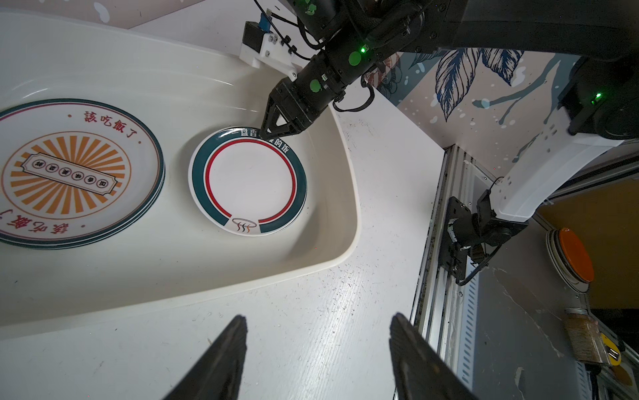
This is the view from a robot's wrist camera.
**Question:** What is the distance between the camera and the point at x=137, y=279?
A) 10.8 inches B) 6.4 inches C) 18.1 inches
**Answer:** A

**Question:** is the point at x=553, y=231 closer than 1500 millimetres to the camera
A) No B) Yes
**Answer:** B

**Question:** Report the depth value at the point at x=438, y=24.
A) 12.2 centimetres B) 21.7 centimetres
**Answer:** B

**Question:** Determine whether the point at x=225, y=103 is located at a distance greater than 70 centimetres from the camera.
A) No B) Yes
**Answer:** A

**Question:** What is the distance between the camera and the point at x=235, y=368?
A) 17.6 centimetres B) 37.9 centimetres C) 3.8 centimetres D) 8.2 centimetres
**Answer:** D

